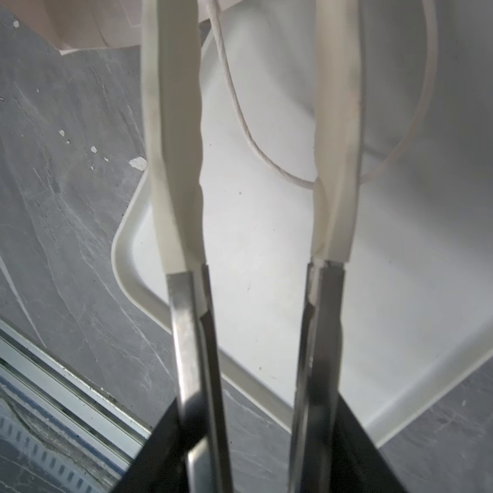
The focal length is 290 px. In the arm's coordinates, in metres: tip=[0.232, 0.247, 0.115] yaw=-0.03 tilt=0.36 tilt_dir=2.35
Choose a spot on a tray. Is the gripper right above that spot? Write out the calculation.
Tray: pixel (452, 254)
Spot straight below the gripper: (253, 402)
Gap right in the picture ≈ 0.086 m
Gap up in the picture ≈ 0.025 m
Picture right, in the arm's axes = (cos(yaw), sin(yaw)) = (cos(-0.03), sin(-0.03)) = (1.000, -0.030)
Picture up, in the arm's axes = (-sin(yaw), cos(yaw)) = (0.030, 1.000)
Move = gap right * picture right + gap up * picture up = 0.086 * (1.000, -0.030) + 0.025 * (0.030, 1.000) = (0.087, 0.022) m
New position = tip + move = (0.232, 0.247) + (0.087, 0.022) = (0.319, 0.269) m
Length of the move = sqrt(0.087^2 + 0.022^2) = 0.090 m
Lined up (within 0.02 m)? 0.090 >= 0.02, so no
